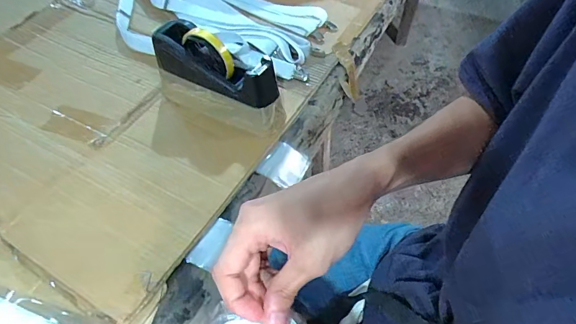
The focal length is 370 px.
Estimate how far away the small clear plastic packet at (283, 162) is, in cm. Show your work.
Edges: (267, 155), (303, 178)
True span ≈ 6.1 cm
Apparent span = √((303 − 267)² + (178 − 155)²) = 43 px
Depth = focal length × true span / apparent span = 370 × 6.1 / 43 = 52.5 cm
